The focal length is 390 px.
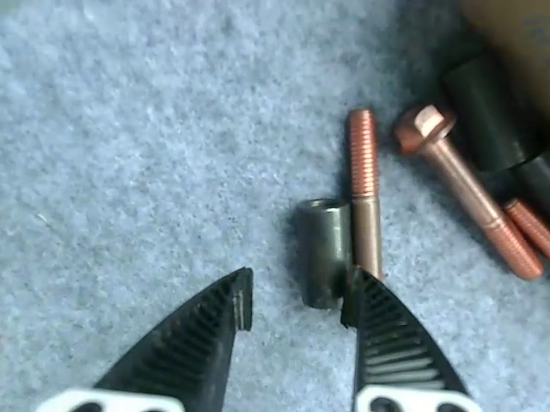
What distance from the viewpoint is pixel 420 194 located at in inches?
5.26

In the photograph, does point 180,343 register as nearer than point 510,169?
Yes

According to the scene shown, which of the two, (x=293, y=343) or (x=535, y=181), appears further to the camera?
(x=293, y=343)

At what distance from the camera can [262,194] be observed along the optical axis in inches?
5.24

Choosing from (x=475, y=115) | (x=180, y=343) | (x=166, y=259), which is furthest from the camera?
(x=166, y=259)

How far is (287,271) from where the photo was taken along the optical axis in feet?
0.46

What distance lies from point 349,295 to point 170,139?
0.253 ft

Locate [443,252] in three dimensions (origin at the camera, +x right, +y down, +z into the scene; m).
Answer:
(0.057, 0.016, 0.138)

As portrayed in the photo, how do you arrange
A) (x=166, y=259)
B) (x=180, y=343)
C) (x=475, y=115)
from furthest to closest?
(x=166, y=259) > (x=475, y=115) > (x=180, y=343)

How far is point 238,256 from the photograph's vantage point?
0.454 ft

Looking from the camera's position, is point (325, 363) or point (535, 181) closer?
point (535, 181)

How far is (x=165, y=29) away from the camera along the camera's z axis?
4.76 inches

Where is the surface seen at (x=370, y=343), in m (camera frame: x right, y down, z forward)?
(0.021, 0.034, 0.095)

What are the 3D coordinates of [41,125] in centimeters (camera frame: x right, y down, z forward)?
(-8.0, -2.7, 12.8)

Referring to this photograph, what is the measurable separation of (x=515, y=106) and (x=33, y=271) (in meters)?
0.17

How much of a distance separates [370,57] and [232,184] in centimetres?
6.1

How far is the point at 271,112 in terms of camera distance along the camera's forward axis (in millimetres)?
127

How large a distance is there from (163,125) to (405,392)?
10.3 centimetres

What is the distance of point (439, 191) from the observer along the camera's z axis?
133mm

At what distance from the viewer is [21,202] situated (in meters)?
0.13

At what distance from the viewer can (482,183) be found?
13.3 centimetres

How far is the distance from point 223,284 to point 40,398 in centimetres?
10.2

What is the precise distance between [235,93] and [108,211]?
6.0 cm
